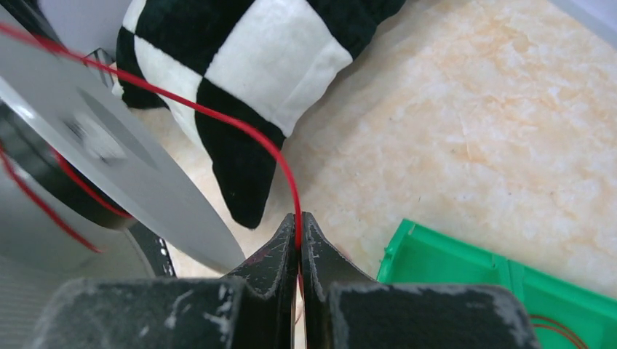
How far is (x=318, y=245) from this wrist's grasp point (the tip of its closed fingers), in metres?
0.05

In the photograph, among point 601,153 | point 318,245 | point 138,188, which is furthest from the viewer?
point 601,153

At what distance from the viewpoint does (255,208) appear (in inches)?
15.97

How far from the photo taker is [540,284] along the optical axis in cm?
32.4

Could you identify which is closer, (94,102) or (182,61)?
(94,102)

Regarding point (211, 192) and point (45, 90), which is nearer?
point (45, 90)

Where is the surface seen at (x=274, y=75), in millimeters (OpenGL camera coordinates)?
(-41, 123, -381)

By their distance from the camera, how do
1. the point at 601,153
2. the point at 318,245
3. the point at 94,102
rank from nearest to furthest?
the point at 318,245, the point at 94,102, the point at 601,153

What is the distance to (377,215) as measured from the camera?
0.43m

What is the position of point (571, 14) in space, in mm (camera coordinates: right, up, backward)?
(391, 241, -463)

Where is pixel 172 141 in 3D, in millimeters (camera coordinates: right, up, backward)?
(-243, 63, -557)

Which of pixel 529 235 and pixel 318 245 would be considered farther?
pixel 529 235

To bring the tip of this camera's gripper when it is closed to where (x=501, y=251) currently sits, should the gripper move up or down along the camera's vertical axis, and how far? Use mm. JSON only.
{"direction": "down", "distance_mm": 71}

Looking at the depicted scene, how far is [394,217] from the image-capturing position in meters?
0.42

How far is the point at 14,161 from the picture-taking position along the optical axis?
13.5cm

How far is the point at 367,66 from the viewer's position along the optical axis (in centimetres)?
51.4

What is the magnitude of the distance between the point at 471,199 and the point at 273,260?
389mm

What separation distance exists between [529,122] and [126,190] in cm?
48.6

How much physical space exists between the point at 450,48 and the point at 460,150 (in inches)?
6.88

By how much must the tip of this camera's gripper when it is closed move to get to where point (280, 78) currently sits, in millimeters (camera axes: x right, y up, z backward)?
(-31, 142, -237)

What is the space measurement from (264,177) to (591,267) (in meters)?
0.40

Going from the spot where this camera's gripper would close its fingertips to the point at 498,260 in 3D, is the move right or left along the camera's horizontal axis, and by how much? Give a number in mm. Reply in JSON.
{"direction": "right", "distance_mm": 211}

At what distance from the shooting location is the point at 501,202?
399 mm

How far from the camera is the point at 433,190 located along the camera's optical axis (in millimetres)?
424

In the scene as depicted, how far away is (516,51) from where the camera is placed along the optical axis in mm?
461

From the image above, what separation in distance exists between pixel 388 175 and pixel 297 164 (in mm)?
137

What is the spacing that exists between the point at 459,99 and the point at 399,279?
27.1 centimetres
